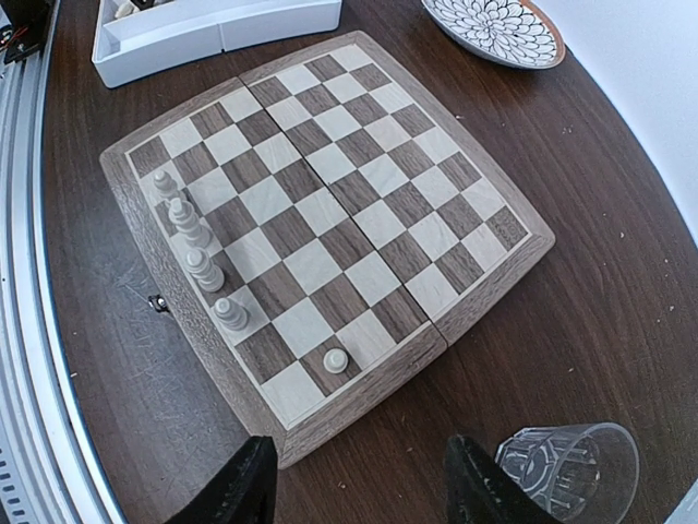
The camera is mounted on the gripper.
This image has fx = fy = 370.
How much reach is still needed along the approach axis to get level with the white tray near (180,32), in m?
0.290 m
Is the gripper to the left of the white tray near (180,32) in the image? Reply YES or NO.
NO
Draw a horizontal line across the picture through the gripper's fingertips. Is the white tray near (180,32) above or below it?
above
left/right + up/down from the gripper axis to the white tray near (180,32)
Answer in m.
0.173 m to the left; 0.175 m up
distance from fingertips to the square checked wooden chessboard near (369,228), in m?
0.190 m
